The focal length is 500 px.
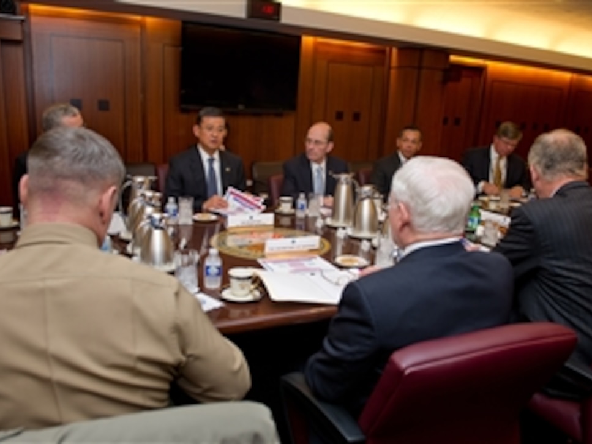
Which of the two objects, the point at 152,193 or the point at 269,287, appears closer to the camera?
the point at 269,287

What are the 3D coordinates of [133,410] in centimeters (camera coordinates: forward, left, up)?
(98, 32, -36)

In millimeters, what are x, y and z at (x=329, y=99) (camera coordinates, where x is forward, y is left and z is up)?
(6292, -425, 1542)

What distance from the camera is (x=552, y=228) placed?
178 centimetres

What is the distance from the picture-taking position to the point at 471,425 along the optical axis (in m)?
1.28

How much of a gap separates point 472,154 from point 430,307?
368 centimetres

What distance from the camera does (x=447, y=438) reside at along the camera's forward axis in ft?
4.14

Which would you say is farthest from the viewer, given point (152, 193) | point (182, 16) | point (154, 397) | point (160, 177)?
point (182, 16)

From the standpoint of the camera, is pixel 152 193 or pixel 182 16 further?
pixel 182 16

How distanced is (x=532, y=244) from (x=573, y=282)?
0.62ft

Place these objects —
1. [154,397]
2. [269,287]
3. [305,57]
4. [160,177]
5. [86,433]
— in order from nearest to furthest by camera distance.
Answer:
[86,433] → [154,397] → [269,287] → [160,177] → [305,57]

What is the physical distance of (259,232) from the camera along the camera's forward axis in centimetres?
257

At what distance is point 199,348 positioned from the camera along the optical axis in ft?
3.35

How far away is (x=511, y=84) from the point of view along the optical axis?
8.01 m

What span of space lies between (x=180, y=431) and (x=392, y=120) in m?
6.12

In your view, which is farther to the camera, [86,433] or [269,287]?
[269,287]

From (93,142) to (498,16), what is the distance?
645 centimetres

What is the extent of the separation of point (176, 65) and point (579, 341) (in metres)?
4.76

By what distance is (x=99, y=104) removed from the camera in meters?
5.11

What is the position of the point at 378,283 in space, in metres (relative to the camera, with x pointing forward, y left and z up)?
(1.19, -0.20, -0.15)

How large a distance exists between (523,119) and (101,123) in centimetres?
664

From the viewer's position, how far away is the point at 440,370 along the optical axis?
1.02 m

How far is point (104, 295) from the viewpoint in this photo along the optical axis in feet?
3.02
